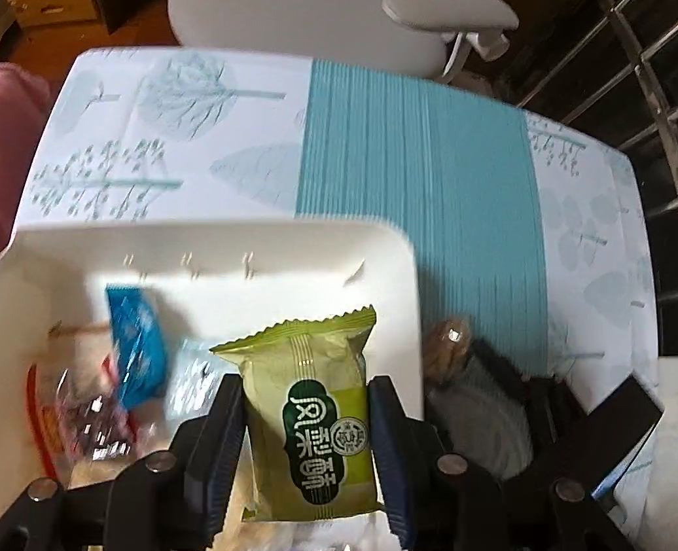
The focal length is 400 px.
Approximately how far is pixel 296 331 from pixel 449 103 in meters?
0.327

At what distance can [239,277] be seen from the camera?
0.890ft

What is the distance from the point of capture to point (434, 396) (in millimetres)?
287

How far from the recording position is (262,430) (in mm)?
107

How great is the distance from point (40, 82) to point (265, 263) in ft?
2.064

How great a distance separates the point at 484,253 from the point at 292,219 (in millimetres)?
193

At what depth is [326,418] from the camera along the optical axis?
0.109m

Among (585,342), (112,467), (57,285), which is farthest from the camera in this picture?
(585,342)

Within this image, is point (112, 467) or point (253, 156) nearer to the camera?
point (112, 467)

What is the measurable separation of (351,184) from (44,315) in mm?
248

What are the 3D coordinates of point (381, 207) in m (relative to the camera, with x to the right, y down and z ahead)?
(0.034, -0.053, 0.313)

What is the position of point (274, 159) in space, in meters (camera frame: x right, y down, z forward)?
(-0.049, -0.091, 0.303)

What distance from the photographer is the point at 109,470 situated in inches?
7.13

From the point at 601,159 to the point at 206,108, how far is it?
1.449ft

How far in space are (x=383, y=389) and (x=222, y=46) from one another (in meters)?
0.622

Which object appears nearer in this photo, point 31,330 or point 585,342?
point 31,330

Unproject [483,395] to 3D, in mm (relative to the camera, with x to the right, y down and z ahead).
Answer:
(117, 94, 297)

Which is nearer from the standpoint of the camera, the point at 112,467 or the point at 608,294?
the point at 112,467

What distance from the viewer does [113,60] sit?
29.4 centimetres

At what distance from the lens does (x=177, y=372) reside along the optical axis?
231mm

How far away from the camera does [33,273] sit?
209mm

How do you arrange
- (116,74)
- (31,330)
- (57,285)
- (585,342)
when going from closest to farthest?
(31,330) < (57,285) < (116,74) < (585,342)

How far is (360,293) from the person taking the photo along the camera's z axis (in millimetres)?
279
